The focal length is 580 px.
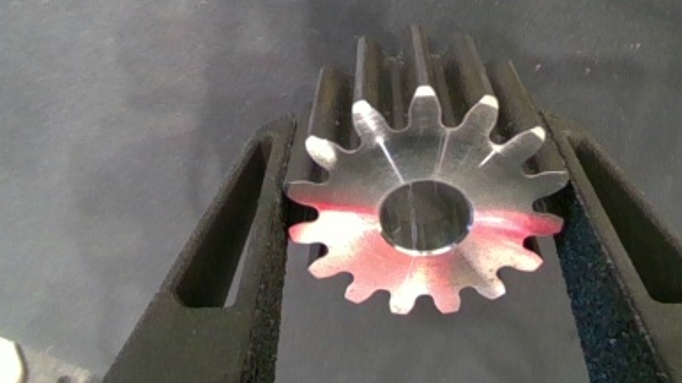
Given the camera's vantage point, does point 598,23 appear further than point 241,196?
Yes

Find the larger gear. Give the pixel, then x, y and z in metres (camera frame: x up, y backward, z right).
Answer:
(428,200), at (-0.002, -0.108, 0.017)

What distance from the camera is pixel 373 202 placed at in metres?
0.101

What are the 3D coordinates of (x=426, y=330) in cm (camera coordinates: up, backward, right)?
(-4.8, -19.9, 3.0)

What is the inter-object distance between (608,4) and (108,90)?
126 millimetres

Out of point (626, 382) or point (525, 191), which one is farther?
point (525, 191)

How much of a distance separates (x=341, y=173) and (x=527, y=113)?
34 millimetres

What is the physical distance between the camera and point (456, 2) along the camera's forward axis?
12.9 centimetres

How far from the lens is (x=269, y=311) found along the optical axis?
0.086m

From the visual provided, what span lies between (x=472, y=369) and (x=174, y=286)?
15.6 centimetres

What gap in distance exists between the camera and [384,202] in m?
0.106

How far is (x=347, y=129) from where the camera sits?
102 millimetres

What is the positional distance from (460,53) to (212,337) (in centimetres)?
7.2

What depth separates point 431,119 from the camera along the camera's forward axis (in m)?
0.092

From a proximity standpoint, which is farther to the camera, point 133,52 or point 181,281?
point 133,52

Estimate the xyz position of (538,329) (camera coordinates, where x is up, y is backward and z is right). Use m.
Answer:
(-0.046, -0.193, 0.066)

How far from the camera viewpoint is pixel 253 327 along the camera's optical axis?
0.075 metres

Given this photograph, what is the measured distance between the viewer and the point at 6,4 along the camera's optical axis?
0.457 feet
